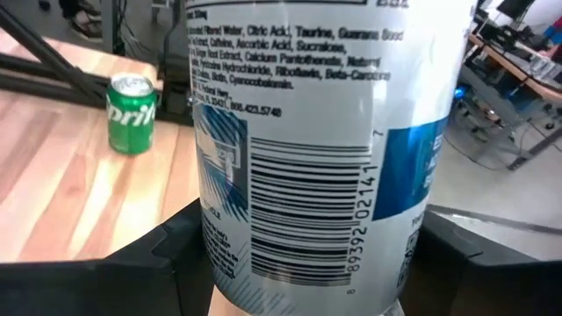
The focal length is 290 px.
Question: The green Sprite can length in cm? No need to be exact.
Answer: About 13 cm

